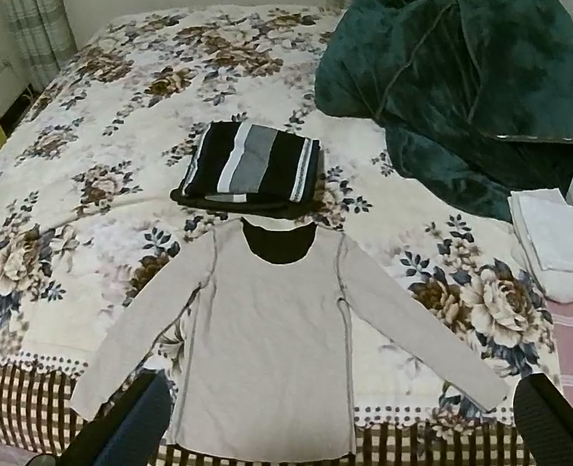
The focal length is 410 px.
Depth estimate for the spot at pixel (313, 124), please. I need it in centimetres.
95.4 cm

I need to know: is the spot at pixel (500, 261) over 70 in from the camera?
No

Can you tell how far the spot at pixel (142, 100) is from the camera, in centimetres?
106.3 cm

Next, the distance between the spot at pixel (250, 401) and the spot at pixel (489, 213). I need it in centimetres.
61.6 cm

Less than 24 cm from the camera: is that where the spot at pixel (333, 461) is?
No

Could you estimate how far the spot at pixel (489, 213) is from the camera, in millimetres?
804 mm

